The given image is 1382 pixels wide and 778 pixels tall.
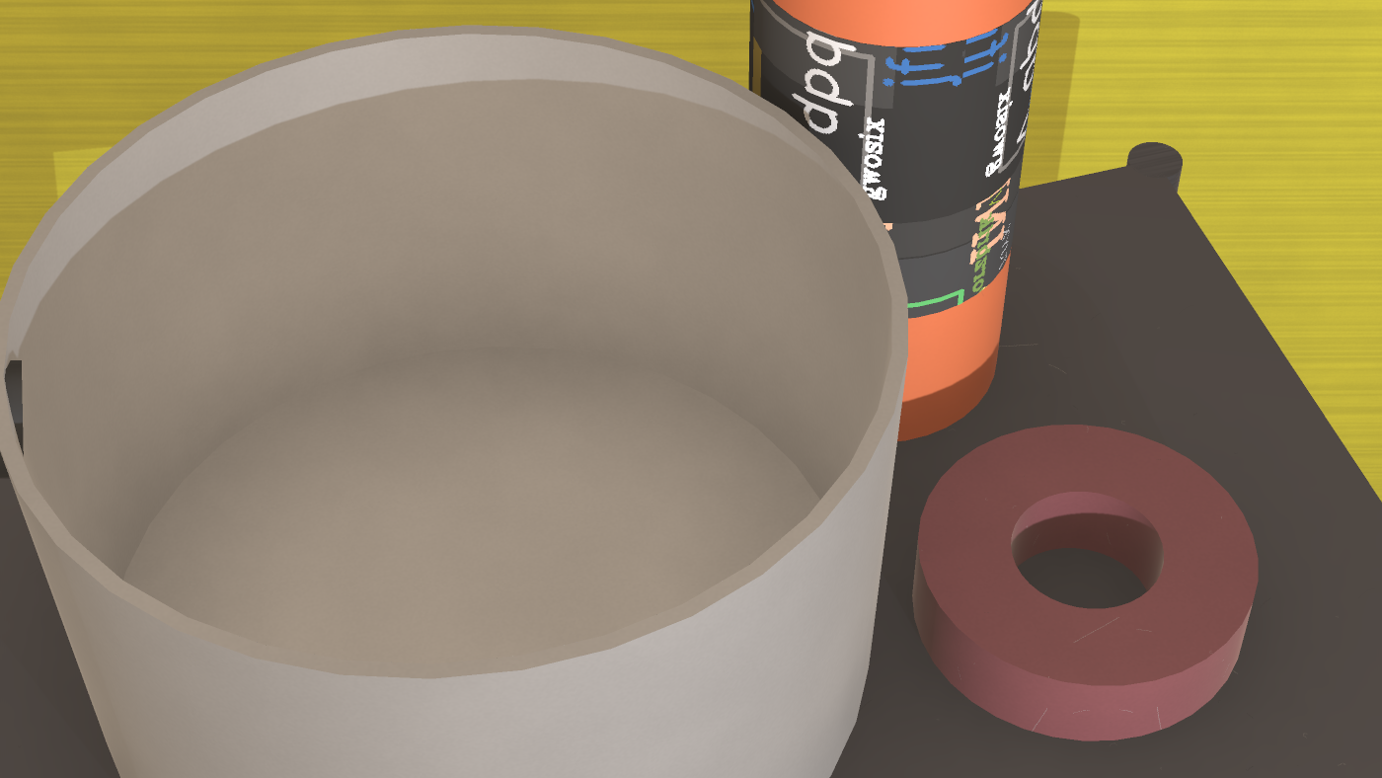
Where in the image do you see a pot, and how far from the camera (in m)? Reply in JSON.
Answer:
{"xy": [462, 420], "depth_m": 0.551}

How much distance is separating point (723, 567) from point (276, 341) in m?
0.114

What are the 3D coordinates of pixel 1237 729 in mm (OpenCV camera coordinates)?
(113, 70, 496)

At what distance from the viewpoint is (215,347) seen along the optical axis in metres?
0.529

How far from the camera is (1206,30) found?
925 millimetres

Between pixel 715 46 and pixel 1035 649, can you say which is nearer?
pixel 1035 649

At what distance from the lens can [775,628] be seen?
419 millimetres

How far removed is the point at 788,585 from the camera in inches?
16.29

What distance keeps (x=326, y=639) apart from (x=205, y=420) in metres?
0.063

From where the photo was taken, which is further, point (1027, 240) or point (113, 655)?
point (1027, 240)

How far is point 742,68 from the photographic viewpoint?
0.938 meters

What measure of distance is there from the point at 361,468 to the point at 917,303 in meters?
0.130

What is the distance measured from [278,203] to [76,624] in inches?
4.75

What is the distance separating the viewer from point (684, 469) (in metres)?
0.541

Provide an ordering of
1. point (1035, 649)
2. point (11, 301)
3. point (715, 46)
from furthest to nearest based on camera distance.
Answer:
point (715, 46) → point (1035, 649) → point (11, 301)

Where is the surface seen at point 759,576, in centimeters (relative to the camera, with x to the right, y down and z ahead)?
(1.2, 3.1, 40.3)

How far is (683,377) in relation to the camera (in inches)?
21.94

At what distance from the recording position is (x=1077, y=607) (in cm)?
49.4
